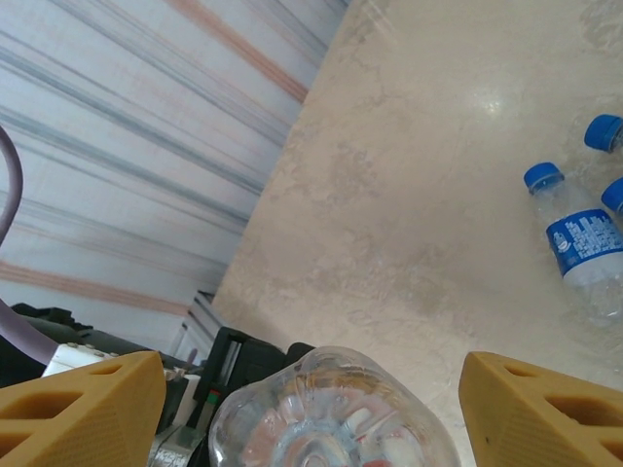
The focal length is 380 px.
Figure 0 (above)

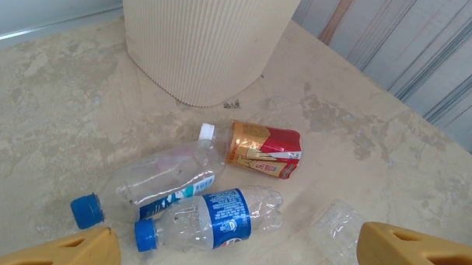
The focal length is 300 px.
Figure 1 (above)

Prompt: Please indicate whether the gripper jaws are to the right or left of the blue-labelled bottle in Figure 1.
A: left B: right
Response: B

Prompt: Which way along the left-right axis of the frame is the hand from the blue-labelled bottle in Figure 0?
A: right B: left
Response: B

